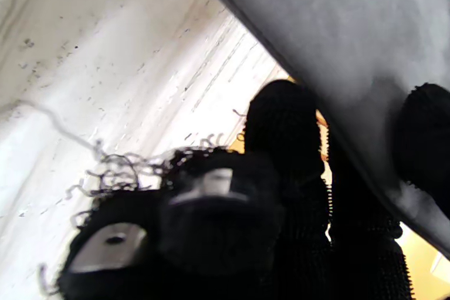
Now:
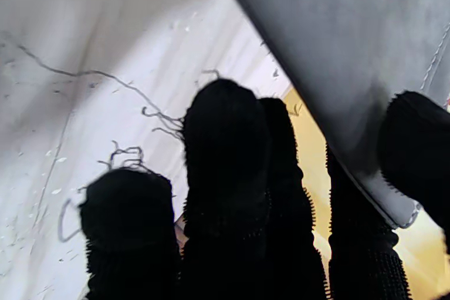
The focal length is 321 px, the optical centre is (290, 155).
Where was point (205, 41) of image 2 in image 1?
[132, 152]
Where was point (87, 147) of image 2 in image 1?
[10, 265]
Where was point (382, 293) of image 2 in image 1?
on the gripper
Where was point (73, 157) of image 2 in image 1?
out of view
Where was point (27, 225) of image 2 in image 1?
out of view
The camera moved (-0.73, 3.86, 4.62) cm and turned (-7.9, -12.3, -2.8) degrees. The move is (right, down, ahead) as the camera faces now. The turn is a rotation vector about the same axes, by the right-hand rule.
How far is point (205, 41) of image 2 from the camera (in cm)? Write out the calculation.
Same point in image 1: (132, 152)
Lens distortion: small
Without the rotation = (132, 152) rotated by (7.9, 12.3, 2.8) degrees = (211, 104)
Shift in y = 104 - 41 = 63 px
Pixels from centre = 104 - 155 = -51 px
Depth = (focal length × move down - pixels from centre × move ahead) / shift = (321 × 3.86 - (-51) × 4.62) / 63 = (1239.06 - (-235.62)) / 63 = 1474.68 / 63 = 23.4 cm
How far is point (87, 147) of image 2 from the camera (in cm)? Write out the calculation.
Same point in image 1: (10, 265)
Lens distortion: too large to triangulate
Estimated depth ≈ 20.9 cm
